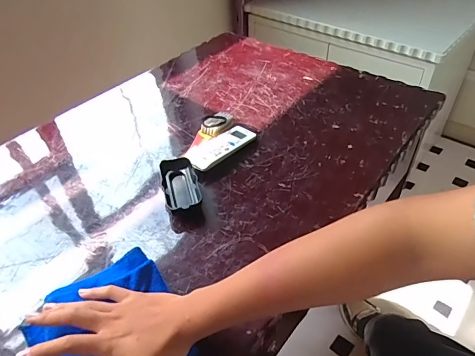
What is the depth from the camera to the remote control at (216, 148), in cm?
65.6
